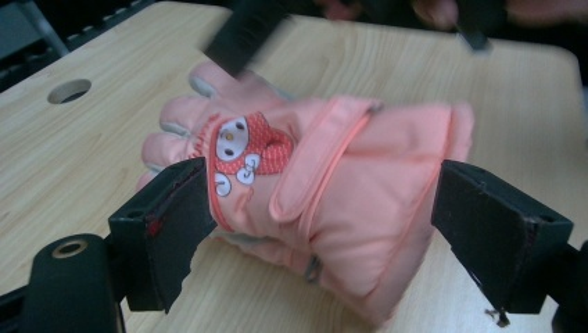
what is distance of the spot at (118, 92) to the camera 13.7 inches
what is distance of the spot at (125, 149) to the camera 11.1 inches
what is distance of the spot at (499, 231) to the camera 2.8 inches
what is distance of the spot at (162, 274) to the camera 2.8 inches
